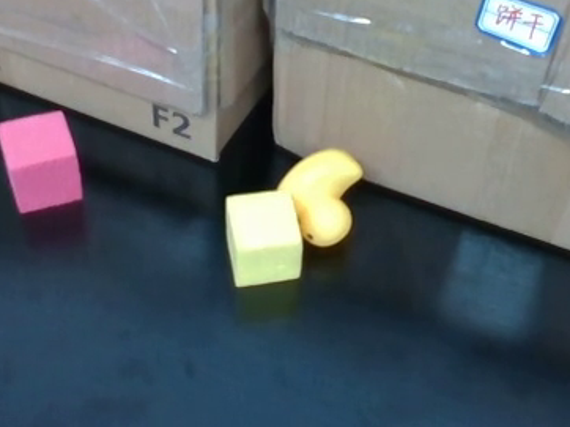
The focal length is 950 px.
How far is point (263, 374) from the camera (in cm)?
47.9
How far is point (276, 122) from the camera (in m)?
0.58
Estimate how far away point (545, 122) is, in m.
0.49
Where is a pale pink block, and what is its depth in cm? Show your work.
Pixel: (37, 144)
Endpoints: (30, 117), (52, 207)
Size in pixels = √((52 - 30)² + (207 - 117)²) = 93 px
Actual size ≈ 5.3 cm
Distance = focal length × actual size / size in pixels = 950 × 5.3 / 93 = 54.1 cm
